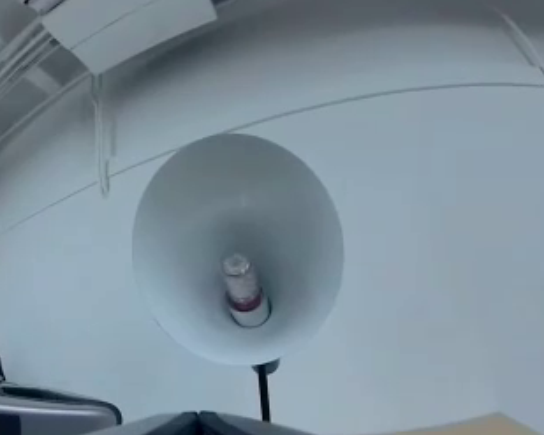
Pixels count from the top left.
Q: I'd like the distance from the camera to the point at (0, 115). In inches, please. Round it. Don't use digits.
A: Sixty-four inches
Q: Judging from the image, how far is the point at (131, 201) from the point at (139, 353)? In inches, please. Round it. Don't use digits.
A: Thirty-one inches
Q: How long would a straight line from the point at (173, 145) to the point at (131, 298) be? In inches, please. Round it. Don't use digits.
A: Thirty-three inches
